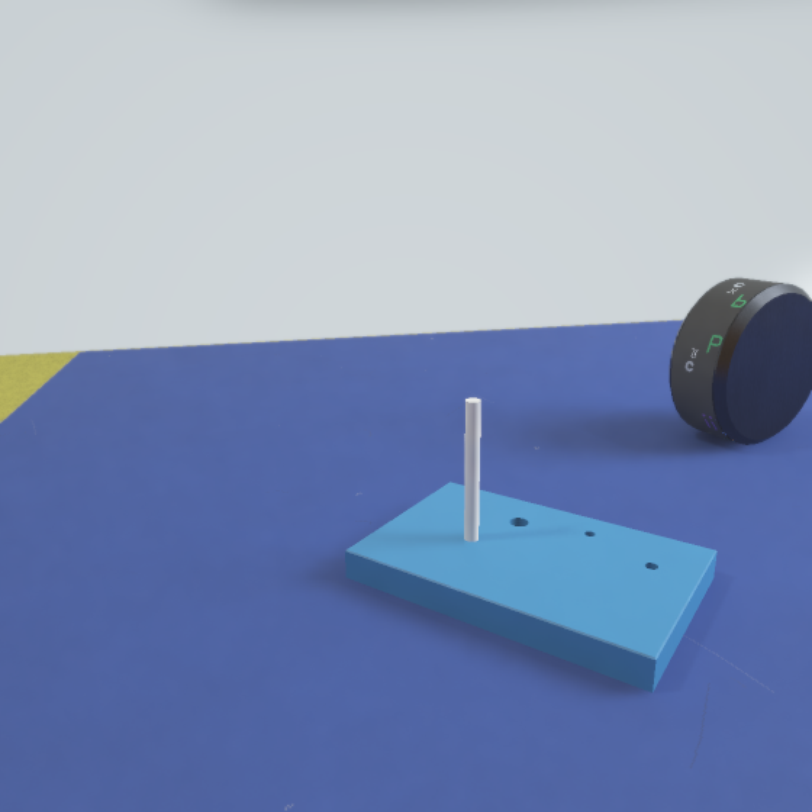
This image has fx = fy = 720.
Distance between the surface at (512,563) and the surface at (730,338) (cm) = 17.8
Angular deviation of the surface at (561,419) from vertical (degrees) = 90
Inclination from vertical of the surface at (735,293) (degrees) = 64
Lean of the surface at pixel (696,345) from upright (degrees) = 19
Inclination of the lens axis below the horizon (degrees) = 18
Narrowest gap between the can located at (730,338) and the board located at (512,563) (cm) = 11.8
